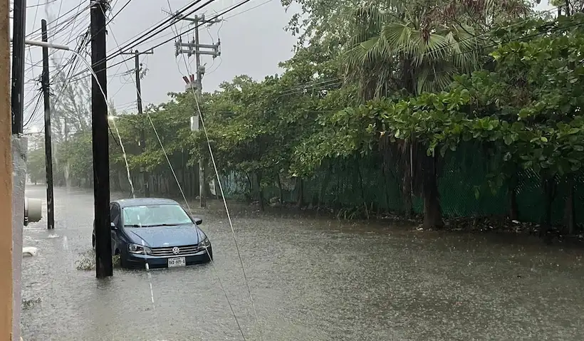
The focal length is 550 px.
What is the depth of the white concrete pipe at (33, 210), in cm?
375.4
